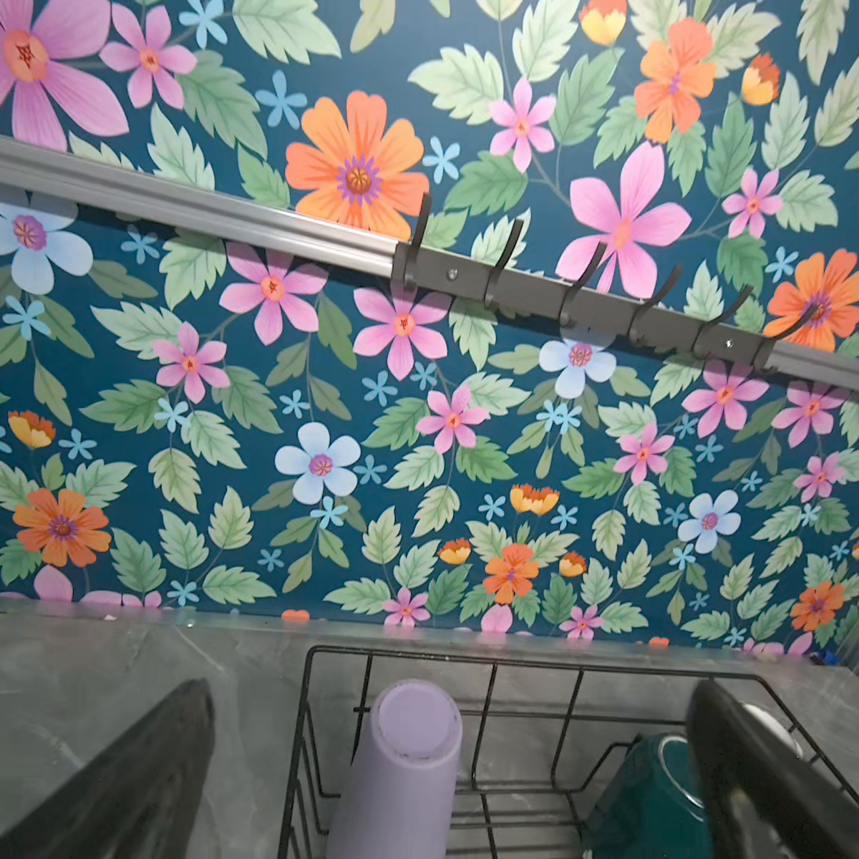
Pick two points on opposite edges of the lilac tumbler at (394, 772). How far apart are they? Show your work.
Actual size ~ 6.5 cm
Opposite edges: (352, 765), (455, 783)
Size in pixels = sqrt((455 - 352)**2 + (783 - 765)**2) = 105 px
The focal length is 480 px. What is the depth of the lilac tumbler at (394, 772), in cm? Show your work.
Depth = focal length * actual size / size in pixels = 480 * 6.5 / 105 = 29.7 cm
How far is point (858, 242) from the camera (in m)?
0.50
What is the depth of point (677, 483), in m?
0.60
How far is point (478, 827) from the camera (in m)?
0.40
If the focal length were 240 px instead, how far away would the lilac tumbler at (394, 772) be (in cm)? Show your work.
Depth = focal length * actual size / size in pixels = 240 * 6.5 / 105 = 14.9 cm
